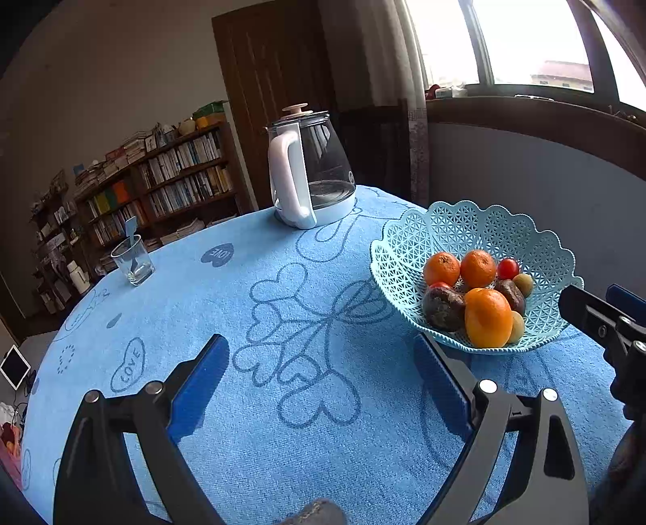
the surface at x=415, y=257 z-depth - 26.4 centimetres.
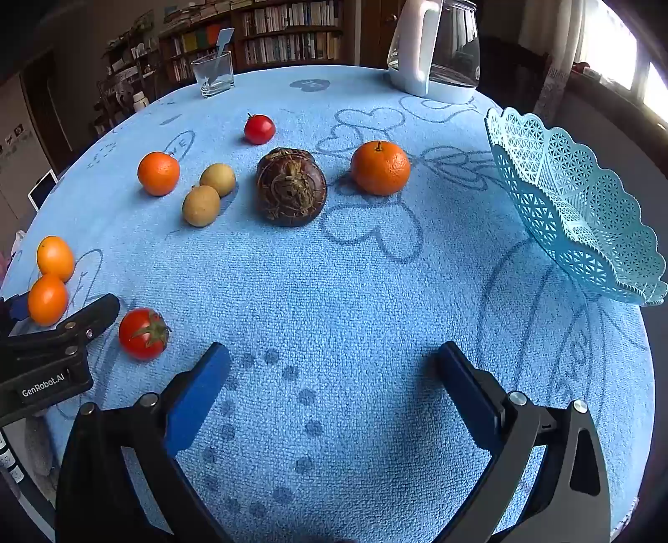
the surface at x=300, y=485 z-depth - 7.3 centimetres.
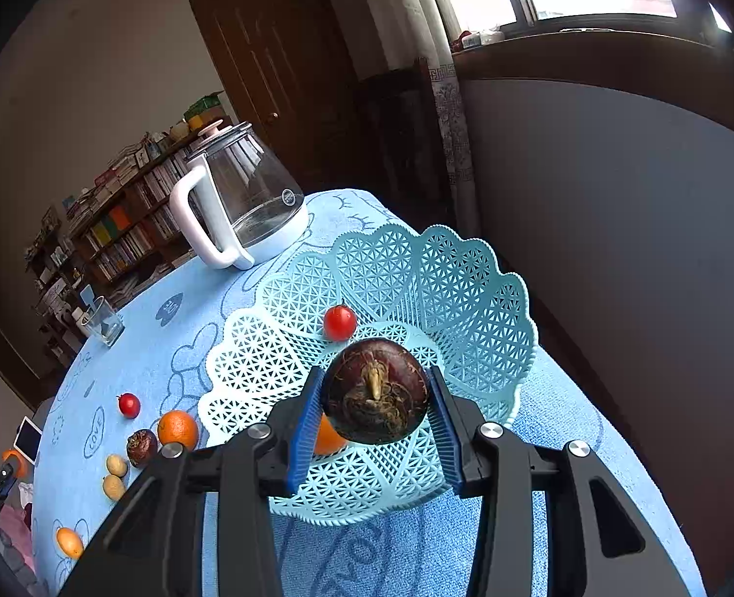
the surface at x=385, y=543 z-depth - 11.8 centimetres.
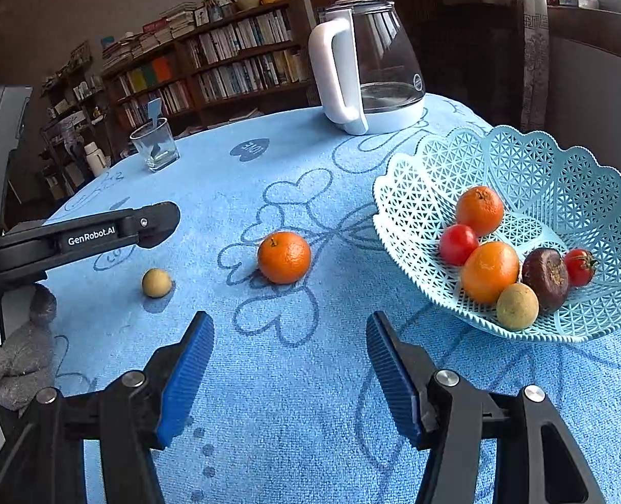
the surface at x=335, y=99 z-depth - 33.5 centimetres.
